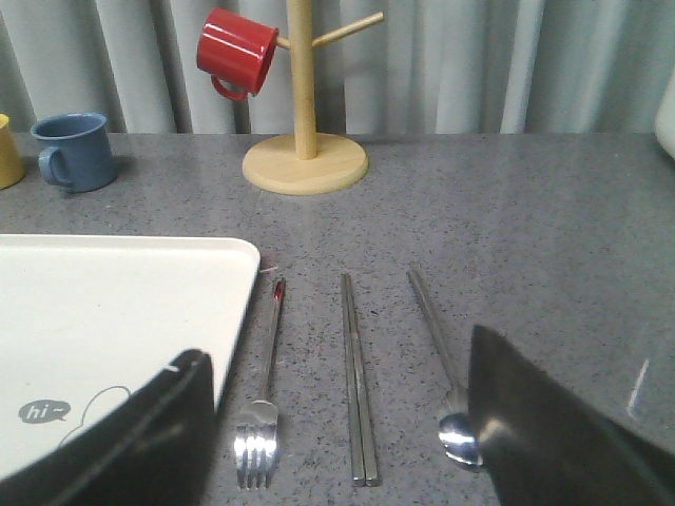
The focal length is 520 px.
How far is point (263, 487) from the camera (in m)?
0.290
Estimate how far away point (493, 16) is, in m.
0.627
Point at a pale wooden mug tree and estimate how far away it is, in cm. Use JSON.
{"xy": [310, 162], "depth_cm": 60.0}
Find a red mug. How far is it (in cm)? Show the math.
Position in the image: (235, 47)
Edges: (198, 43), (268, 69)
Size in the image = sqrt((268 - 198)**2 + (69 - 43)**2) = 75 px
Real size ~ 7.3 cm
Distance from the camera = focal length * real size / size in the image = 520 * 7.3 / 75 = 50.6 cm
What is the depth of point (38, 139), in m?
0.536
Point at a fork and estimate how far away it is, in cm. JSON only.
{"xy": [258, 416], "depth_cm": 31.4}
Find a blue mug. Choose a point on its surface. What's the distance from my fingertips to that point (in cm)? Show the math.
Where the fingertips would meet: at (347, 383), depth ~ 11.7 cm
Blue mug: at (76, 158), depth ~ 55.0 cm
Ahead = object depth - fingertip depth = 55.0 - 11.7 = 43.3 cm
Right of the fingertips ~ -27.4 cm
Down from the fingertips ~ -11.8 cm
Straight-line distance = sqrt(ahead**2 + right**2 + down**2) = sqrt(43.3**2 + (-27.4)**2 + (-11.8)**2) = 52.6 cm
